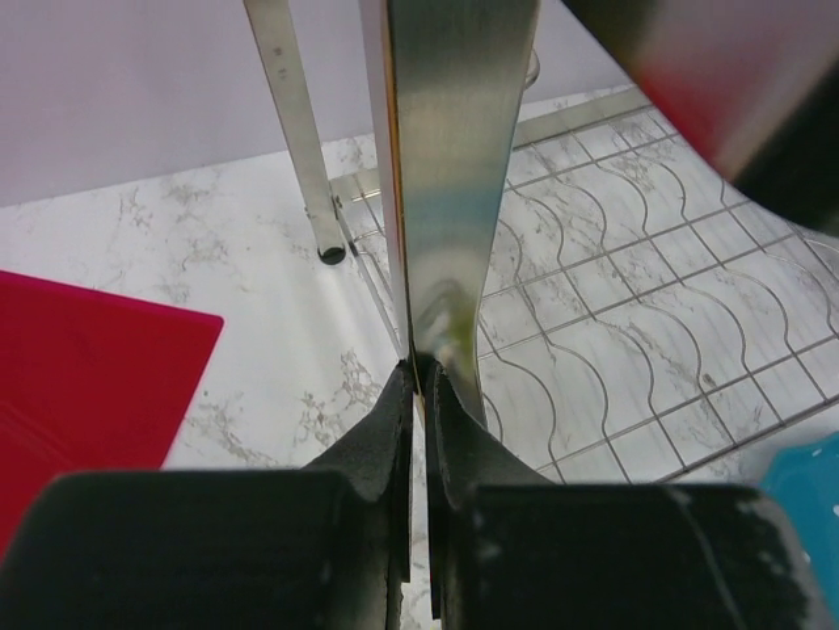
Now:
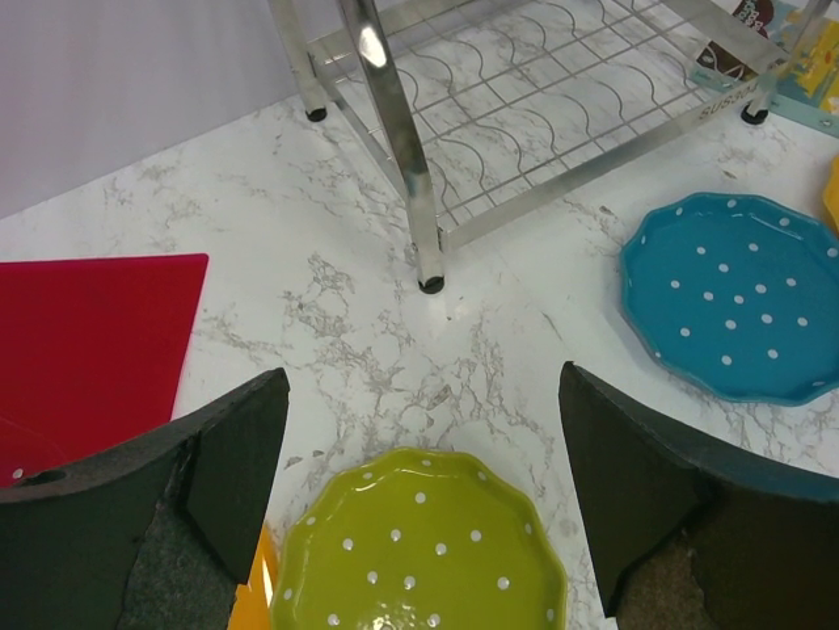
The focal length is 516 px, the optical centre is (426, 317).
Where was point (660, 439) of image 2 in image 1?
on the gripper
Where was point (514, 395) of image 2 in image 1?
hidden
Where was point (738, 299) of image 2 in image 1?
out of view
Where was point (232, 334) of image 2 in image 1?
[231, 434]
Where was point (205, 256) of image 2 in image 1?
[220, 320]
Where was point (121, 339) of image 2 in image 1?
[97, 406]
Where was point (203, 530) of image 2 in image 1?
on the gripper
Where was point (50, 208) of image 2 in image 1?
[54, 208]
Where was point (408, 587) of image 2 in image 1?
out of view
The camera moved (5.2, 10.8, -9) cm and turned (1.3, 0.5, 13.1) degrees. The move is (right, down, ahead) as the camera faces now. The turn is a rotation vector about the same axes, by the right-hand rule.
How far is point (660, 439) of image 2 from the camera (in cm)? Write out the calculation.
Match in image 1: it moves with the camera, so can't triangulate
Estimated depth ≈ 9.1 cm
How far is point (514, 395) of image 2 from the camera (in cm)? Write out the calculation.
Match in image 1: hidden, so can't triangulate
Estimated depth ≈ 41.2 cm
